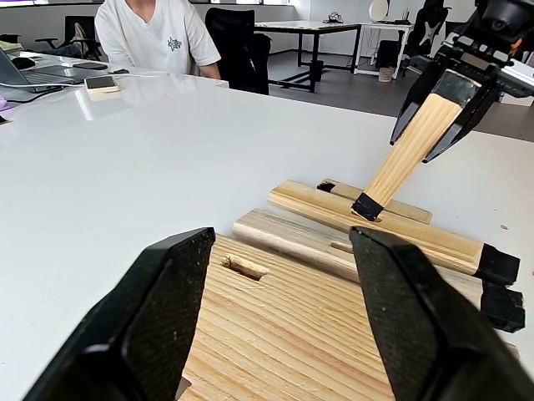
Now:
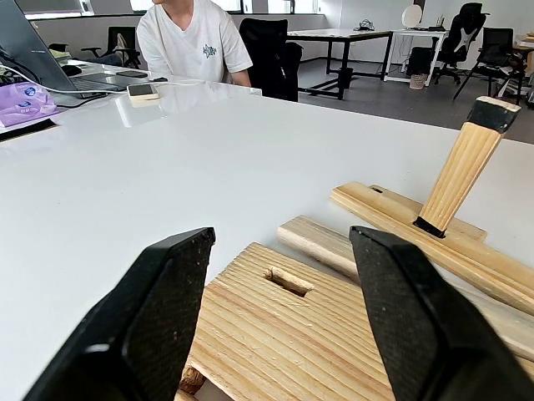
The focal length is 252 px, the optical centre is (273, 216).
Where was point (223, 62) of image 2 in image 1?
[189, 55]
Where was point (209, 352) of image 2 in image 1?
hidden
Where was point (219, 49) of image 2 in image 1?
[185, 42]
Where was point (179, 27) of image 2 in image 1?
[142, 18]
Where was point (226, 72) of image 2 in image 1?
[193, 65]
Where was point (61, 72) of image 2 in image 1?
[11, 65]
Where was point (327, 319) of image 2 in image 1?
[279, 299]
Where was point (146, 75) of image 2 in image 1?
[106, 67]
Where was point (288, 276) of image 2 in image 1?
[245, 262]
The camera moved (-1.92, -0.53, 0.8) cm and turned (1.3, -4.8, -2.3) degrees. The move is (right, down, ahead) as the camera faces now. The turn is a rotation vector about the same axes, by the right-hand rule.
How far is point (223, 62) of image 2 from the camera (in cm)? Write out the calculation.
In image 1: (189, 55)
Lens distortion: small
With the camera's turn undone = (189, 55) rotated by (-1.3, 4.8, 2.3) degrees = (219, 64)
Disparity in x = 219 - 223 = -4 px, too small to triangulate
Estimated depth ≈ 103.2 cm
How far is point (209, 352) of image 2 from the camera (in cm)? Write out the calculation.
In image 1: hidden, so can't triangulate
Estimated depth ≈ 15.0 cm
